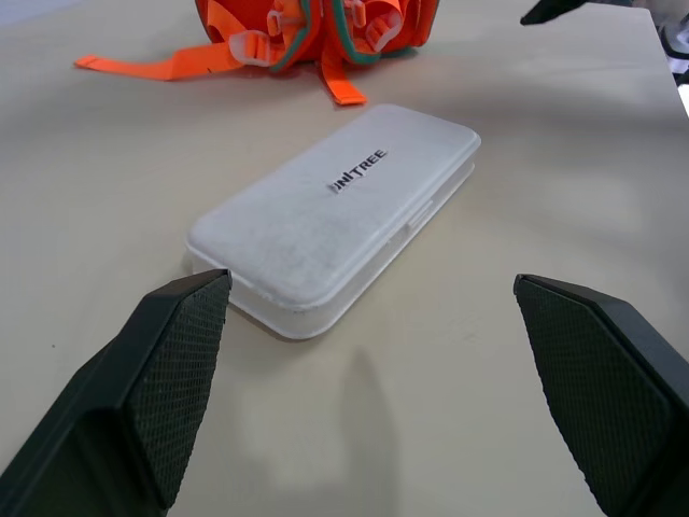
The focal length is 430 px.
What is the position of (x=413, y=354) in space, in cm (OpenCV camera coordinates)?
(3.0, 4.1, 18.3)

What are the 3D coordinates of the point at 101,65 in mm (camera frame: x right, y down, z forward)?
(-222, -179, 383)

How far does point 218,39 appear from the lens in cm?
37.6

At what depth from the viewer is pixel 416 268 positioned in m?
0.22

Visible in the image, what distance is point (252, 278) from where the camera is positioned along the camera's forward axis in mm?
169

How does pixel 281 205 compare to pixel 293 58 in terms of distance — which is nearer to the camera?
pixel 281 205

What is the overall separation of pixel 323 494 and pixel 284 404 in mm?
37

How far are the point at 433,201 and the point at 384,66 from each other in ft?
0.75

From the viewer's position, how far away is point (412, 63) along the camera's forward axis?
1.336ft

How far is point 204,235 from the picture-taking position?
185 millimetres

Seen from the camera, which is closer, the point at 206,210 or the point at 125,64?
the point at 206,210

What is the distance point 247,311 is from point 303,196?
0.06 m

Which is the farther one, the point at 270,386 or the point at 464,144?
the point at 464,144

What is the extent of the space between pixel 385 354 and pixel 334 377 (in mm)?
25

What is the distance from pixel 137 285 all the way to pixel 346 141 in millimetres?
137

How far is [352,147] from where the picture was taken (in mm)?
243

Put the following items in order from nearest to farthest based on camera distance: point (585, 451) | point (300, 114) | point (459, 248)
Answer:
point (585, 451), point (459, 248), point (300, 114)

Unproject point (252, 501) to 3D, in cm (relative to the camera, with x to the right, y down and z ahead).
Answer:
(-3.1, 8.1, 14.1)

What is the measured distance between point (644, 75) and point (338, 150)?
337 millimetres

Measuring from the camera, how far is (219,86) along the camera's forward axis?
356 millimetres

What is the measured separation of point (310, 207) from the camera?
0.658 feet

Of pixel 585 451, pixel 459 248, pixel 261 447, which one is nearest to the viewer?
pixel 585 451

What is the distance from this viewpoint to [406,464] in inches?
5.96
